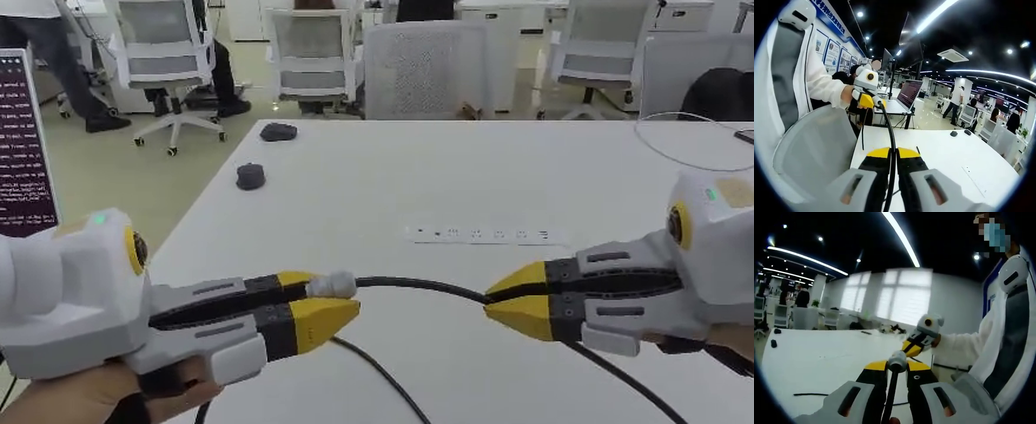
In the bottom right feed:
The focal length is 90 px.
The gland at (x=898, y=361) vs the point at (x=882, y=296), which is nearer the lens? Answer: gland at (x=898, y=361)
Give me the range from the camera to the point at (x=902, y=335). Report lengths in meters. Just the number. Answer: 1.76
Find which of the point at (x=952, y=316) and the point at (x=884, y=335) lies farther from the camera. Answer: point at (x=952, y=316)
